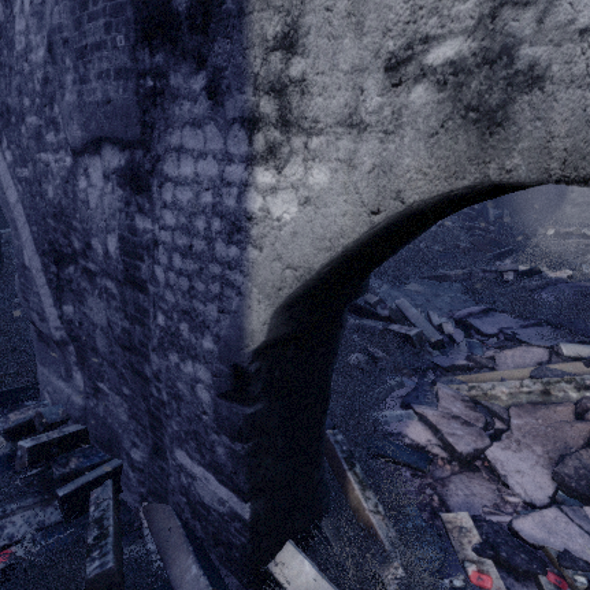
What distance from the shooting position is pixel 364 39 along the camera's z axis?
138 centimetres

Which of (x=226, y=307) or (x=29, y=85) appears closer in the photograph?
(x=226, y=307)

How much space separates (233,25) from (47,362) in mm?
3937

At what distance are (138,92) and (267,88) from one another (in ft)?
2.99

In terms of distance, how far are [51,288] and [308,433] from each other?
2.53 m

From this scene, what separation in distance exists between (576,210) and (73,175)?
18.4 metres

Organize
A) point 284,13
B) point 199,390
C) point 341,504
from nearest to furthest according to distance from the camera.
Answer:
1. point 284,13
2. point 199,390
3. point 341,504

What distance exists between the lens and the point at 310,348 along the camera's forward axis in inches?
97.5

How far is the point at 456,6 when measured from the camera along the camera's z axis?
3.95 feet

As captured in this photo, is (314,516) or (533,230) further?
(533,230)

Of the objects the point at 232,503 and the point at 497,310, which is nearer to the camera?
the point at 232,503

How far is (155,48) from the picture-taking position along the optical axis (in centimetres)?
203

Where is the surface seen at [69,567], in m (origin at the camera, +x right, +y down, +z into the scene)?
(-1.49, 1.79, 2.82)

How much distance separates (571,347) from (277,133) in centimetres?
563

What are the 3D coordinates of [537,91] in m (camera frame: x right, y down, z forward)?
(0.59, -0.50, 1.11)

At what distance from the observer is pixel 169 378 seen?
8.90 ft

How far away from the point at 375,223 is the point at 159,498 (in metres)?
2.82

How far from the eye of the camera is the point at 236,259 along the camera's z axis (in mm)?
2007

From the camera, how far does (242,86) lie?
1739mm

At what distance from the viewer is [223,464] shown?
2.51 m

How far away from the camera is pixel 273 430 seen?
2442 millimetres

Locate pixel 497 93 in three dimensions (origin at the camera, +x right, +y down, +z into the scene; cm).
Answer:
(52, -52, 115)

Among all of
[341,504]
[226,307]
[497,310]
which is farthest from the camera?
[497,310]
